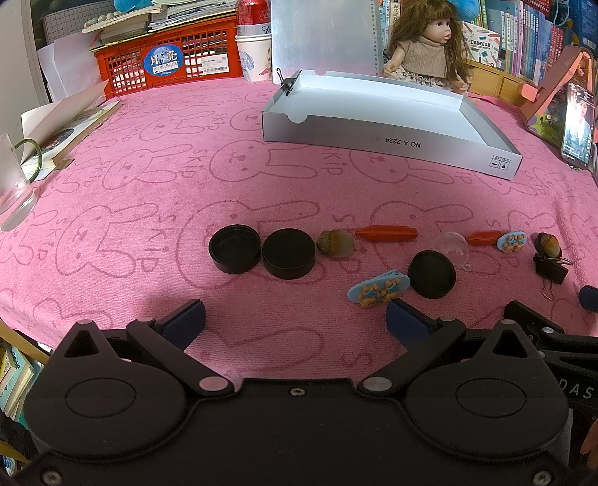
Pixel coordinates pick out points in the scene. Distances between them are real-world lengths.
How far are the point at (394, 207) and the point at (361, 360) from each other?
13.0 centimeters
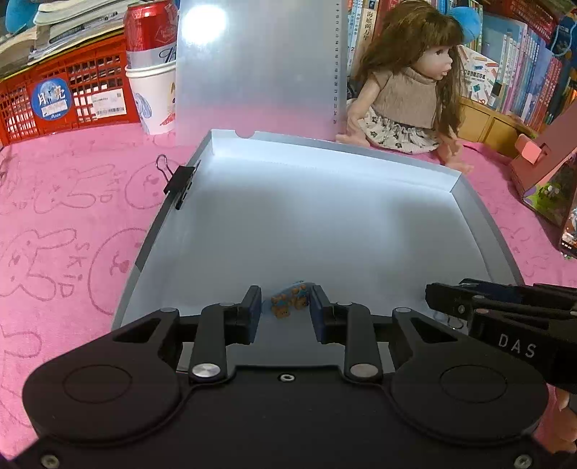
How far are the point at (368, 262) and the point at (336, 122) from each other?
20.7 centimeters
